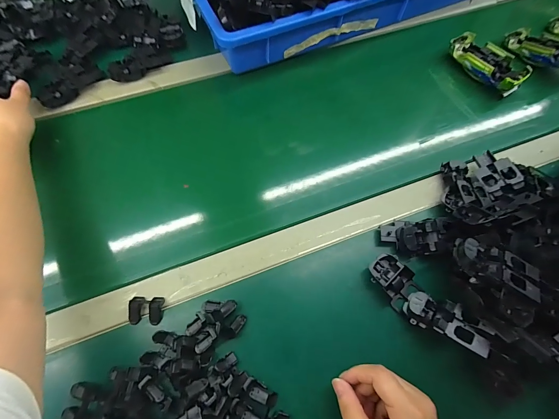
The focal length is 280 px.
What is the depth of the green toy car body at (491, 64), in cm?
47.4
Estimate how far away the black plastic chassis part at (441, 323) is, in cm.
29.4
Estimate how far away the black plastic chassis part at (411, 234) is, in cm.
34.7
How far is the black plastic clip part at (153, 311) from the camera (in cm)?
32.0
